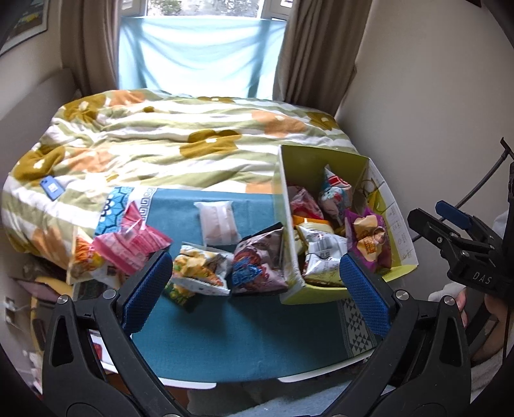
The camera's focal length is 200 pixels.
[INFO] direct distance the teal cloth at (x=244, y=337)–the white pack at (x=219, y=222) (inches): 9
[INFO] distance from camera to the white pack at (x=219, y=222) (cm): 39
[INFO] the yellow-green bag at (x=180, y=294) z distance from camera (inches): 12
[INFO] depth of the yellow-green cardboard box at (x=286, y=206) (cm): 32
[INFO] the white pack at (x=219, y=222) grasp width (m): 0.07
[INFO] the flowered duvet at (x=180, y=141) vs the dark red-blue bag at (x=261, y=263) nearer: dark red-blue bag
